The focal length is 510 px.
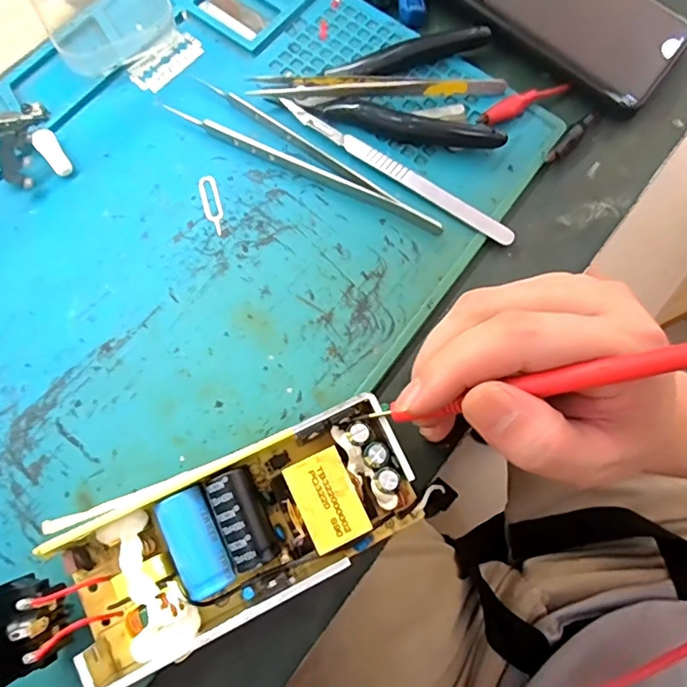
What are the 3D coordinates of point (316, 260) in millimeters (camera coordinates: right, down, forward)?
(-13, -40, 247)

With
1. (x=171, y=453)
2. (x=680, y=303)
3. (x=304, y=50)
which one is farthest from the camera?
(x=680, y=303)

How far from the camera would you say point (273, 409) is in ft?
0.739

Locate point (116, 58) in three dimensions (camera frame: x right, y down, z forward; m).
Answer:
(-0.120, -0.151, 0.269)

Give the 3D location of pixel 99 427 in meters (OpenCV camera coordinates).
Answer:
(-0.105, 0.036, 0.220)

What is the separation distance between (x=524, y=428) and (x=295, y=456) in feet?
0.307

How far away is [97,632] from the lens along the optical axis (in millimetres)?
191

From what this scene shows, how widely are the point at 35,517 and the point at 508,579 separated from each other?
1.333ft

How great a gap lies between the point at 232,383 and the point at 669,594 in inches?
14.39

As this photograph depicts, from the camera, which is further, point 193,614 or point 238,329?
point 238,329

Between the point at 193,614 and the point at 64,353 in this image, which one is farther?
the point at 64,353

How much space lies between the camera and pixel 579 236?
0.259 m

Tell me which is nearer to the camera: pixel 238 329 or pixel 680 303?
pixel 238 329

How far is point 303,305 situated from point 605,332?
126mm

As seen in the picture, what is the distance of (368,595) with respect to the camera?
15.93 inches

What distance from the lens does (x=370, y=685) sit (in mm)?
375

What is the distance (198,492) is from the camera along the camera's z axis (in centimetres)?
19.4

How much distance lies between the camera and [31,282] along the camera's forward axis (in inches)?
9.33

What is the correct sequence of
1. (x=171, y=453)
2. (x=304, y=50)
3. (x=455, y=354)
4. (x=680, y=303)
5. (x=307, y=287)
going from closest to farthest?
1. (x=455, y=354)
2. (x=171, y=453)
3. (x=307, y=287)
4. (x=304, y=50)
5. (x=680, y=303)

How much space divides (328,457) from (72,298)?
142mm

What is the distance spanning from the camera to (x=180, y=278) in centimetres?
24.1

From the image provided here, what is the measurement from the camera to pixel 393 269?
247 mm

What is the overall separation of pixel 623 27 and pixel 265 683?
0.387 meters
